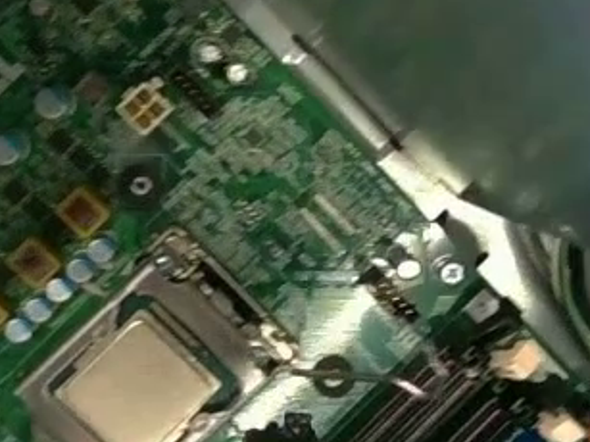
**Has the spot at <504, 170> got more than 70 millimeters of space between it and the camera?
[A] Yes
[B] No**
[A] Yes

**Has the spot at <37, 133> got more than 100 millimeters of space between it and the camera?
[A] No
[B] Yes**
[B] Yes

**Has the spot at <579, 223> got more than 290 millimeters of space between it and the camera?
[A] Yes
[B] No**
[B] No

**Has the spot at <364, 216> got more than 100 millimeters of space between it and the camera?
[A] No
[B] Yes**
[B] Yes

**Has the spot at <362, 433> got more than 330 millimeters of space between it and the camera?
[A] No
[B] Yes**
[A] No

**Has the spot at <567, 327> got more than 300 millimeters of space between it and the camera?
[A] Yes
[B] No**
[B] No

**what depth is the spot at <229, 431> at
[A] 426 millimeters
[B] 106 millimeters
[C] 213 millimeters**
[C] 213 millimeters

